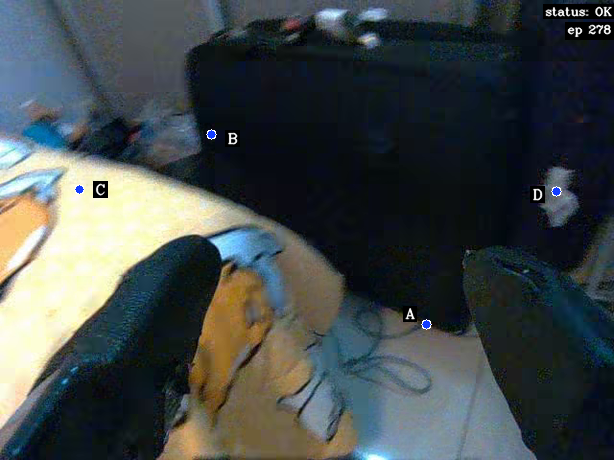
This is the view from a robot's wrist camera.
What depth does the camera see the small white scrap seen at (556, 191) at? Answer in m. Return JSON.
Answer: {"value_m": 0.590}
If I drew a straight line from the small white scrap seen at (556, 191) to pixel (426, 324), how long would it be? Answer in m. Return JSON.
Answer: {"value_m": 0.447}
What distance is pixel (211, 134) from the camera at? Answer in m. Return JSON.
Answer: {"value_m": 0.942}
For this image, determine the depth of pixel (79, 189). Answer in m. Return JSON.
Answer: {"value_m": 0.381}
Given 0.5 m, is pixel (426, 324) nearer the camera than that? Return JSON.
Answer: {"value": false}
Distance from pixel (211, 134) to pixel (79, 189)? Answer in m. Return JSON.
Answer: {"value_m": 0.593}
